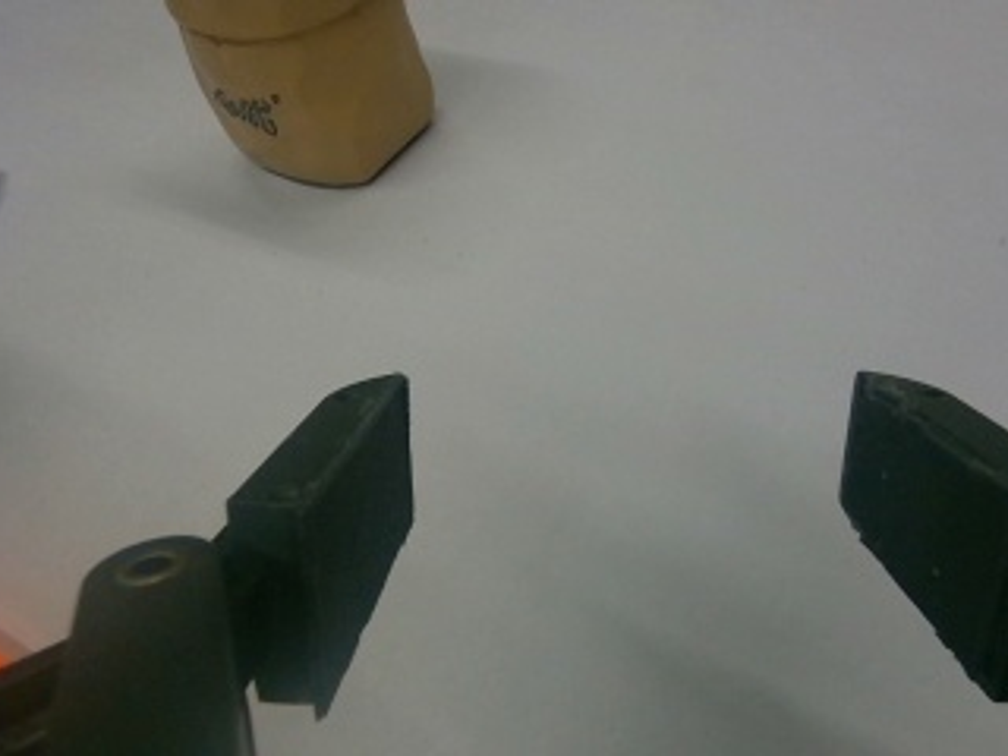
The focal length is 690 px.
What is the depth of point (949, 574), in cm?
7.8
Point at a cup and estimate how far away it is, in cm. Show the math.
Location: (313, 80)
Edges: (206, 92), (429, 92)
Size in pixels = 429 - 206 = 223 px
Physical size ≈ 7.7 cm
Distance from the camera = focal length × physical size / size in pixels = 690 × 7.7 / 223 = 23.8 cm
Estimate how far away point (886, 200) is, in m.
0.214
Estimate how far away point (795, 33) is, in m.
0.279
